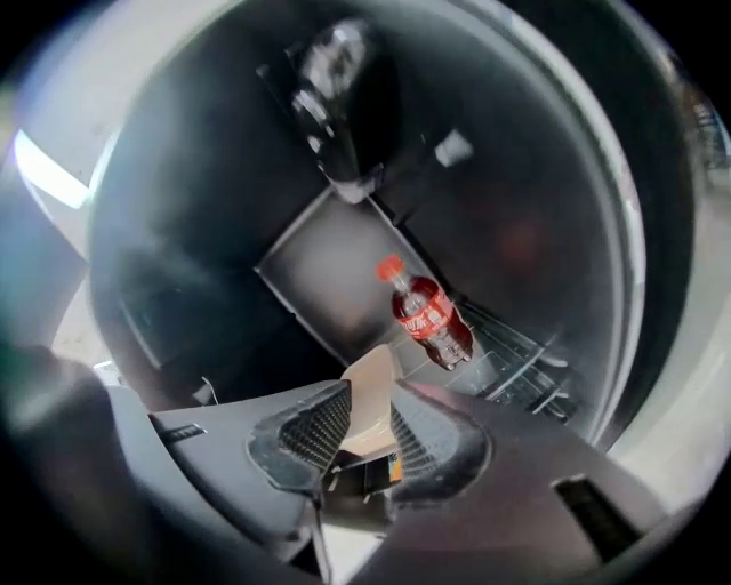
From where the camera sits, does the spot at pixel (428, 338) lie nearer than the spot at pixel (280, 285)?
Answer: yes
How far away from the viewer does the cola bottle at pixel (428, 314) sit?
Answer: Roughly 17.8cm.
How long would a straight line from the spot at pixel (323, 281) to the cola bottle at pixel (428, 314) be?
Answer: approx 27.0cm
